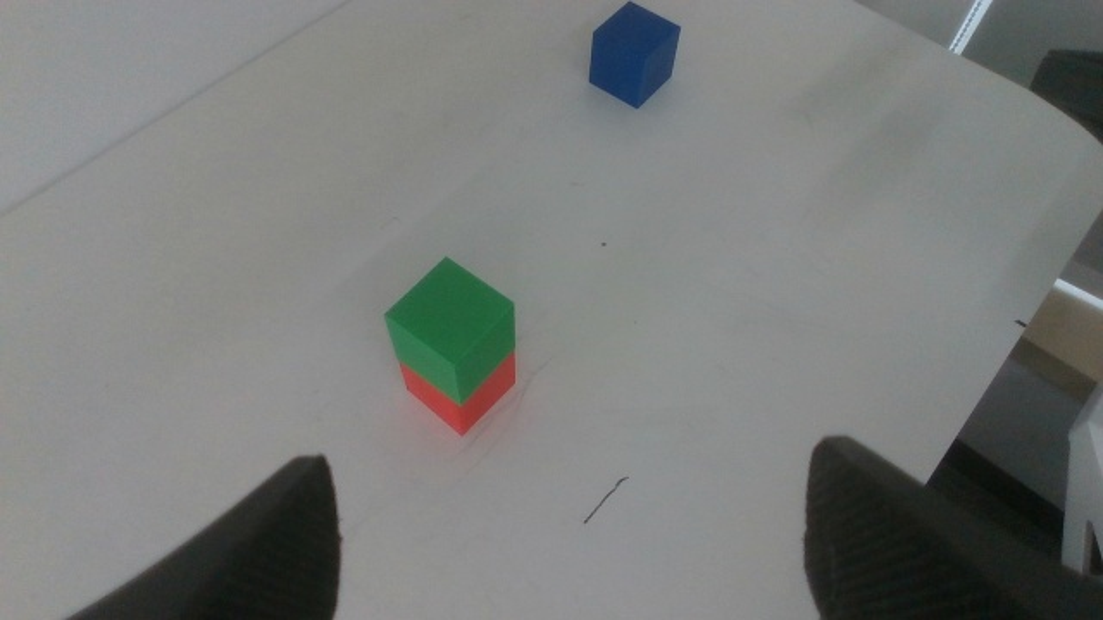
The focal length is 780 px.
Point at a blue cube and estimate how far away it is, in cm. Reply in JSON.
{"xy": [633, 49], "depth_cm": 61.3}
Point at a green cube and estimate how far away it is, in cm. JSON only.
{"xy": [450, 319], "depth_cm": 41.8}
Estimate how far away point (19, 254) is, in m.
0.59
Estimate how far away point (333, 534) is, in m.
0.12
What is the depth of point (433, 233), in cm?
59.0
